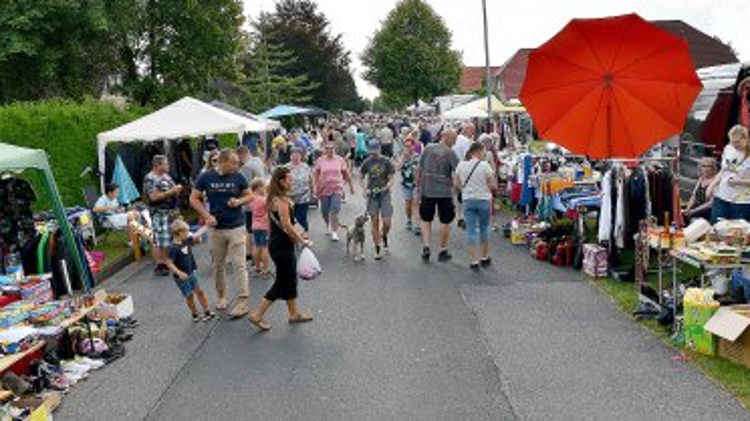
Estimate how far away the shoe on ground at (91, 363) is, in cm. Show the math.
Endpoints: (74, 359), (104, 365)
Real span ≈ 29.6 cm
Span in the image = √((104 - 74)² + (365 - 359)²) = 31 px
Focal length ≈ 800 px
Depth = focal length · real span / span in the image = 800 · 29.6 / 31 = 763.9 cm
